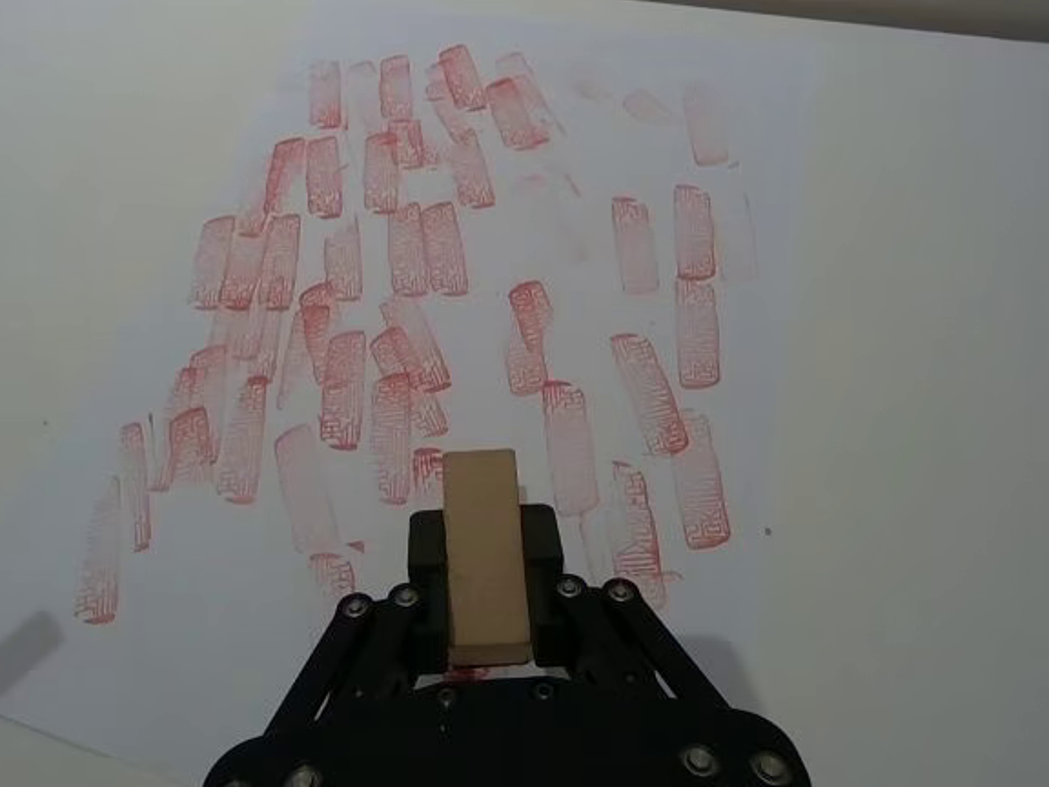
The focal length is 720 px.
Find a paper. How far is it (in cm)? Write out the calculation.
Location: (505, 232)
Edges: (102, 372), (768, 445)
Size in pixels = √((768 - 102)² + (445 - 372)²) = 670 px
Physical size ≈ 19.1 cm
Depth = focal length × physical size / size in pixels = 720 × 19.1 / 670 = 20.5 cm
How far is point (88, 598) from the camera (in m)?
0.183
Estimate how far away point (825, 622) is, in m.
0.167
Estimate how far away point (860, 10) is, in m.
0.275
